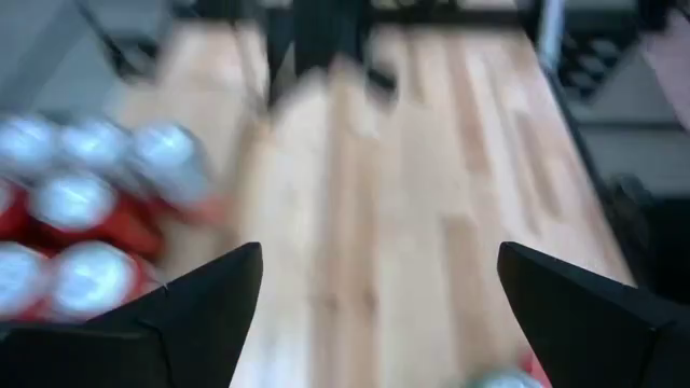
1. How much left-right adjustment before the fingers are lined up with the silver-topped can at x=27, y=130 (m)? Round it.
0.31 m left.
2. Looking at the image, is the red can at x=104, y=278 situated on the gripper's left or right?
Left.
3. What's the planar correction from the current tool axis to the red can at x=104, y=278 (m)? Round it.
0.19 m left and 0.09 m down.
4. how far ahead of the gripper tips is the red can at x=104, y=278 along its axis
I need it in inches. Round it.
5 in.
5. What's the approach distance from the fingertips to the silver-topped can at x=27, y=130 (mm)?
231 mm.
